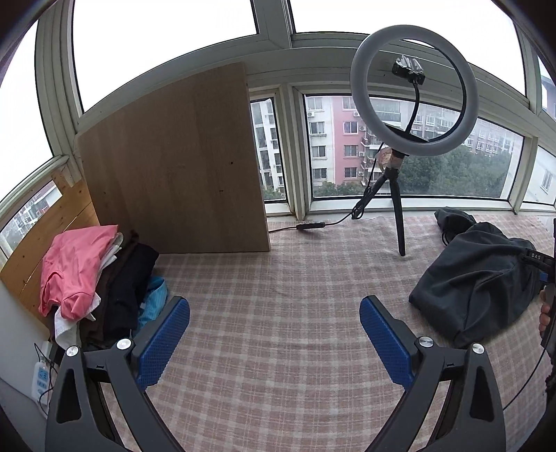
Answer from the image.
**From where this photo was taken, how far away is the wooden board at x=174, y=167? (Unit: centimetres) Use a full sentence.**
Measured from the camera, the wooden board at x=174, y=167 is 42 cm away.

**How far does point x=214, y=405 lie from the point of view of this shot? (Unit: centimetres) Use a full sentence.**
The camera sees point x=214, y=405 at a depth of 25 cm.

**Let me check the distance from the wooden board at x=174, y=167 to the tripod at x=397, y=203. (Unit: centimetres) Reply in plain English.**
Straight-line distance, the wooden board at x=174, y=167 to the tripod at x=397, y=203: 50 cm.

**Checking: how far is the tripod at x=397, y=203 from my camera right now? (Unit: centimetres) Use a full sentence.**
The distance from the camera to the tripod at x=397, y=203 is 41 cm.

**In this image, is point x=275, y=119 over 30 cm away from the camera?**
yes

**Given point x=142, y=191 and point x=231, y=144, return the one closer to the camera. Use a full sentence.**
Of point x=142, y=191 and point x=231, y=144, nearest the camera position is point x=231, y=144.

